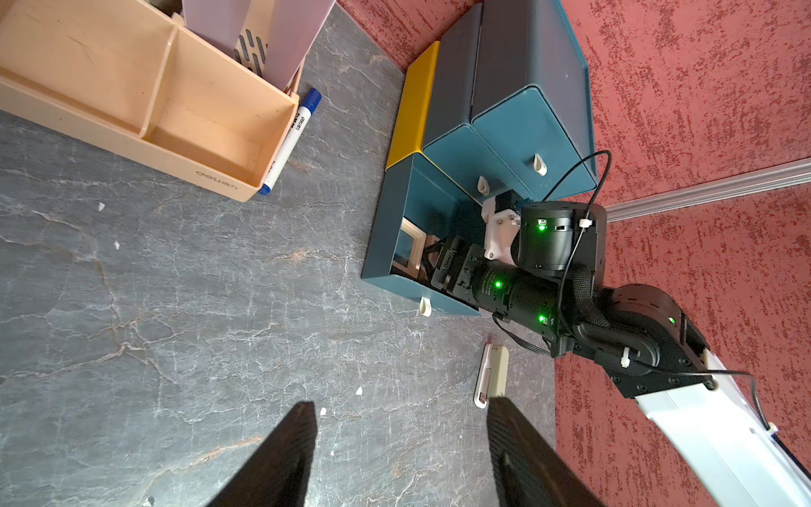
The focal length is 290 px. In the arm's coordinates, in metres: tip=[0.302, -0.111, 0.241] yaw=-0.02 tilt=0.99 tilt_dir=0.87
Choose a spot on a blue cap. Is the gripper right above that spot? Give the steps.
Blue cap: at (311, 101)
Spot straight below the gripper: (226, 357)
Offset right in the image ≈ 0.051 m
Offset up in the image ≈ 0.271 m
Image right, in the arm's axes = (cos(yaw), sin(yaw)) = (cos(-0.02), sin(-0.02)) = (1.000, -0.020)
Image up, in the arm's axes = (-sin(yaw), cos(yaw)) = (0.020, 1.000)
Move = offset right × image right + offset up × image up = 0.051 × (1.000, -0.020) + 0.271 × (0.020, 1.000) = (0.056, 0.270) m
New position = tip + move = (0.302, -0.111) + (0.056, 0.270) = (0.358, 0.159) m
Length of the move = √(0.056² + 0.270²) = 0.276 m
Lined up (within 0.02 m)? 0.276 ≥ 0.02, so no
